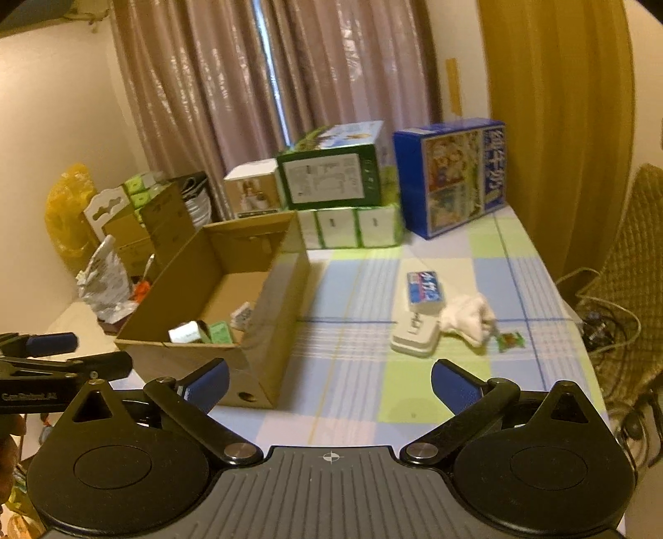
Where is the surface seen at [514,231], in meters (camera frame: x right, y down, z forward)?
(0.417, -0.122, 0.606)

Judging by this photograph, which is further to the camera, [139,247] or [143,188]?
[143,188]

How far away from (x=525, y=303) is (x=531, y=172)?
0.456 m

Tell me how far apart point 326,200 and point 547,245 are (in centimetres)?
69.8

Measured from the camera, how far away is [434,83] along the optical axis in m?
1.212

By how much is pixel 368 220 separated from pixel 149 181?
130.8cm

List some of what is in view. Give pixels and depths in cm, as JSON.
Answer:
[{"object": "small green sachet", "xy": [512, 341], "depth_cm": 39.3}, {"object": "blue pack", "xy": [425, 288], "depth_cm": 47.5}, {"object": "crumpled white cloth", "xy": [468, 317], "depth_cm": 38.8}, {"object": "open cardboard box", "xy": [274, 332], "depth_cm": 40.8}, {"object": "white flat case", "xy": [414, 336], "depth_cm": 41.3}]

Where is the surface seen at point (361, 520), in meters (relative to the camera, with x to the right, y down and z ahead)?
(0.005, 0.038, 0.039)

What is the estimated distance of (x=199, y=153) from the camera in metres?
1.602

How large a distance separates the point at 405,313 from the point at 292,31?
4.948 feet

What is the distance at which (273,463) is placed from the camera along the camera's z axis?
0.053m

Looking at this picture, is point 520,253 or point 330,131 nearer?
point 520,253

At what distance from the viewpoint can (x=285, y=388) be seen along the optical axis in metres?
0.411

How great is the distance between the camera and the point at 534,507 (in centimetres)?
3.4

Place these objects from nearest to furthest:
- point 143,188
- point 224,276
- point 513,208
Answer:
point 224,276 < point 513,208 < point 143,188

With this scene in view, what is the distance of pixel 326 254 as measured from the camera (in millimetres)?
666

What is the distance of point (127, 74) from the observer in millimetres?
1308

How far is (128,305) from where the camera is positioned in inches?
41.49
